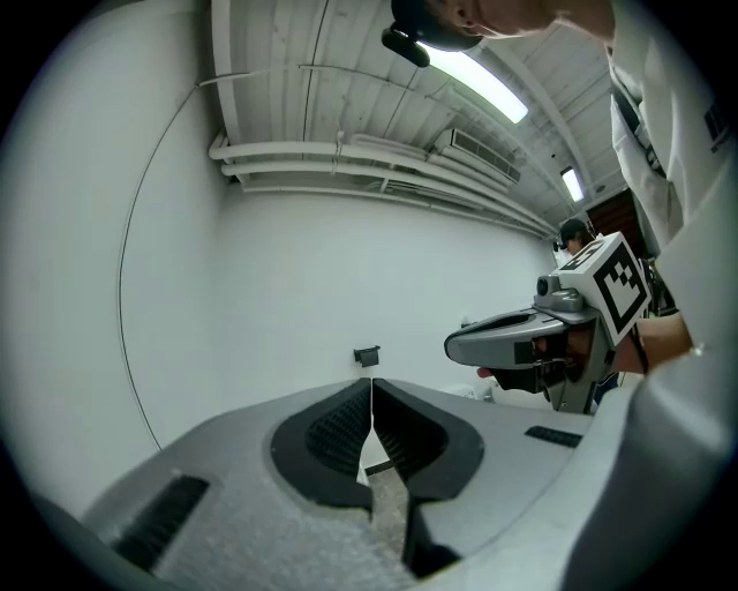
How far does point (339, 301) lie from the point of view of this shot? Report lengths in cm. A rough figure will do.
Its depth is about 133cm.
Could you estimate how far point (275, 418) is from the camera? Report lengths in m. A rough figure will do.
Roughly 0.06m.
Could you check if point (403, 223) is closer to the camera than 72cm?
nope
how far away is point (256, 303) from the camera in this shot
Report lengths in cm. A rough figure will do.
I'd say 114cm.
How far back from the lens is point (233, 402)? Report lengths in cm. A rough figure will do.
Somewhere near 92cm.
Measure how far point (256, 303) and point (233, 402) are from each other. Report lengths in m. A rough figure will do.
~0.74m
